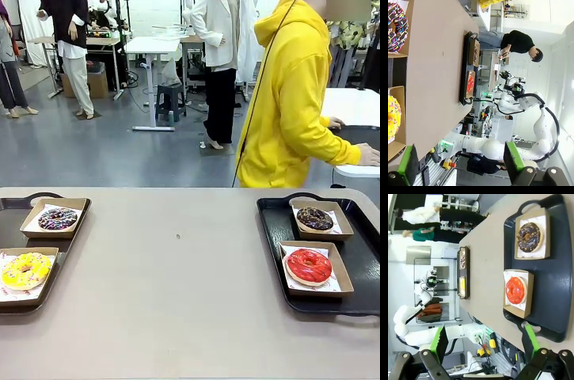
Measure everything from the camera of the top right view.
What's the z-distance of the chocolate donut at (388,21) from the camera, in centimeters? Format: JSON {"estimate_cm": 21.6}
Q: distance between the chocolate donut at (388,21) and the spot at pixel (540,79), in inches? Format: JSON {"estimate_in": 189.4}
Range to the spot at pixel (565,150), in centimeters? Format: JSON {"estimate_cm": 290.6}
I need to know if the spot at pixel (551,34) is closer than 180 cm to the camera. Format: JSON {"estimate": false}
